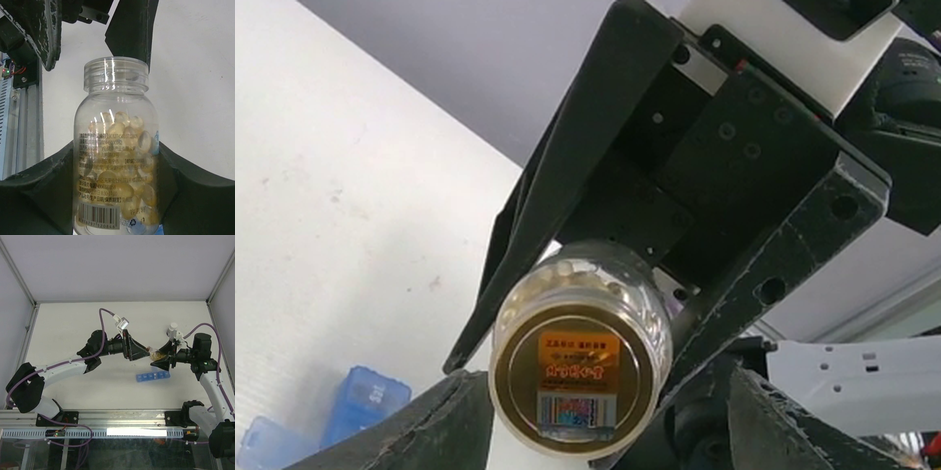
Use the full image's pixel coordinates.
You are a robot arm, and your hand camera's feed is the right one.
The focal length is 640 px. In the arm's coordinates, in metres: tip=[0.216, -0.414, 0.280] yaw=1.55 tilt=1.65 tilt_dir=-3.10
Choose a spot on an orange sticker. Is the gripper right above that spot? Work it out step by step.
Orange sticker: pixel (579, 373)
Spot straight below the gripper: (607, 383)
Gap right in the picture ≈ -0.008 m
Gap up in the picture ≈ -0.001 m
Picture right, in the arm's axes = (cos(yaw), sin(yaw)) = (cos(1.55), sin(1.55)) = (0.021, 1.000)
Picture up, in the arm's axes = (-sin(yaw), cos(yaw)) = (-1.000, 0.021)
Move = gap right × picture right + gap up × picture up = -0.008 × (0.021, 1.000) + (-0.001) × (-1.000, 0.021) = (0.001, -0.008) m
Goal = tip + move = (0.216, -0.414) + (0.001, -0.008) = (0.217, -0.422) m
Length of the move = √(0.001² + (-0.008)²) = 0.008 m
Lined up (within 0.02 m)? 0.008 < 0.02, so yes
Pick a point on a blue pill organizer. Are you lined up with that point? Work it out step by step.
Blue pill organizer: pixel (356, 405)
Spot straight below the gripper: (607, 383)
Gap right in the picture ≈ -0.006 m
Gap up in the picture ≈ 0.124 m (as if seen from straight overhead; perspective puts the point's pixel below the landing spot)
Picture right, in the arm's axes = (cos(yaw), sin(yaw)) = (cos(1.55), sin(1.55)) = (0.021, 1.000)
Picture up, in the arm's axes = (-sin(yaw), cos(yaw)) = (-1.000, 0.021)
Move = gap right × picture right + gap up × picture up = -0.006 × (0.021, 1.000) + 0.124 × (-1.000, 0.021) = (-0.124, -0.003) m
Goal = tip + move = (0.216, -0.414) + (-0.124, -0.003) = (0.092, -0.417) m
Length of the move = √((-0.124)² + (-0.003)²) = 0.124 m
Lined up (within 0.02 m)? 0.124 ≥ 0.02, so no
